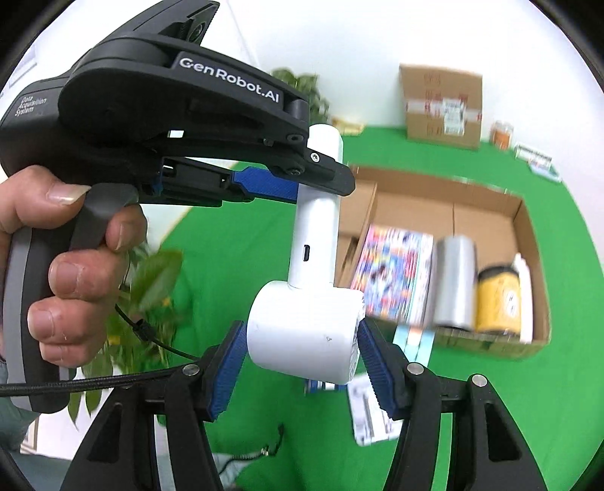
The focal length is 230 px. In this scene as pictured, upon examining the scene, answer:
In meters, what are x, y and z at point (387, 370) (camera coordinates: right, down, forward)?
(0.032, 0.040, 0.076)

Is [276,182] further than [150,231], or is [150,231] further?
[150,231]

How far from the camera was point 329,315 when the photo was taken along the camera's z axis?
117mm

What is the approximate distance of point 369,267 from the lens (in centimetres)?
31.3

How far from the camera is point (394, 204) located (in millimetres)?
409

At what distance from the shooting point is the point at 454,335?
0.241 meters

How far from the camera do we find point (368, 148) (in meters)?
0.574

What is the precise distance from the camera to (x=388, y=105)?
2.090 ft

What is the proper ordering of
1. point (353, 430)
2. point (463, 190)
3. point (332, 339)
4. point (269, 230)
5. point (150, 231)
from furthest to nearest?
point (150, 231) > point (269, 230) > point (463, 190) > point (353, 430) > point (332, 339)

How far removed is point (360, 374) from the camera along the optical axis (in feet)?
0.916

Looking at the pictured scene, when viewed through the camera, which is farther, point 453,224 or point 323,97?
point 323,97

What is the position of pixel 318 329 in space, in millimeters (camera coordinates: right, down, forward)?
(9, 34, 114)

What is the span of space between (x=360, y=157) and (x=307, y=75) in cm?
41.3

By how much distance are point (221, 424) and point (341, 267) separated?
29.7 centimetres

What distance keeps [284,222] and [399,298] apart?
1.046 feet

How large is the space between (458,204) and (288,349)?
1.405ft

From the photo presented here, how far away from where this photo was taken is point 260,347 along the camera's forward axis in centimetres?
12.1
